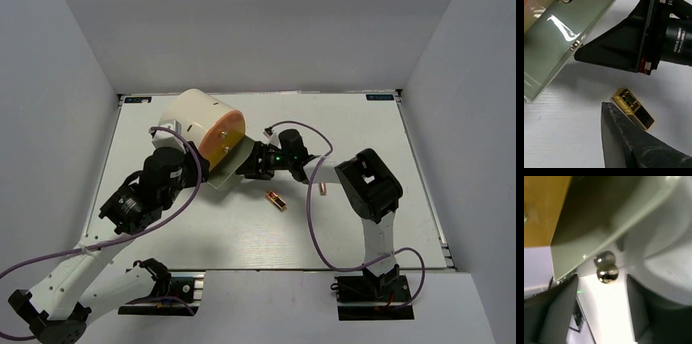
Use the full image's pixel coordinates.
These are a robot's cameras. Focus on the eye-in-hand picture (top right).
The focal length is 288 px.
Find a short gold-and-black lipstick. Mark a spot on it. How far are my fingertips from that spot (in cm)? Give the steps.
Where the fingertips would meet: pixel (560, 108), depth: about 14.9 cm
Short gold-and-black lipstick: pixel (634, 110), depth: about 44.5 cm
Ahead = object depth - fingertip depth = 44.5 - 14.9 = 29.6 cm
Right of the fingertips: about 10.5 cm
Down from the fingertips: about 3.6 cm
Straight-line distance = sqrt(ahead^2 + right^2 + down^2) = sqrt(29.6^2 + 10.5^2 + 3.6^2) = 31.6 cm
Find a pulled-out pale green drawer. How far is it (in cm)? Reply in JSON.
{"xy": [554, 36], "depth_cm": 35.7}
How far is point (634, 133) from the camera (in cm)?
9.9
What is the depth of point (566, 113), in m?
0.429
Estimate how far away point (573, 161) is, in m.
0.419
